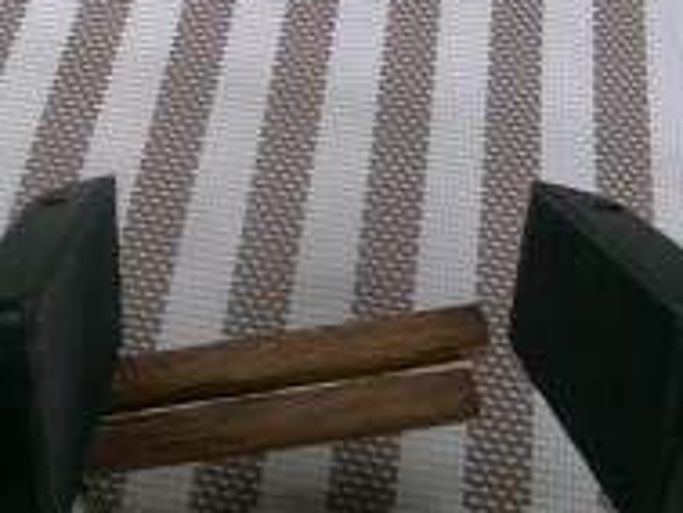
Measured from the camera, the point at [345, 391] is 10.0 cm away.
The distance between the camera and the point at [345, 211] comes out to 15.4 cm.
Between the point at [406, 240] and the point at [666, 424], the one that lies farther from the camera is the point at [406, 240].
The point at [74, 12] and the point at [590, 503] differ in depth, and the closer of them is the point at [590, 503].
Measured from the camera, the point at [131, 74] is 15.9 cm away.
The estimated distance from the point at [131, 74] to the point at [74, 12] is 2.1 cm.
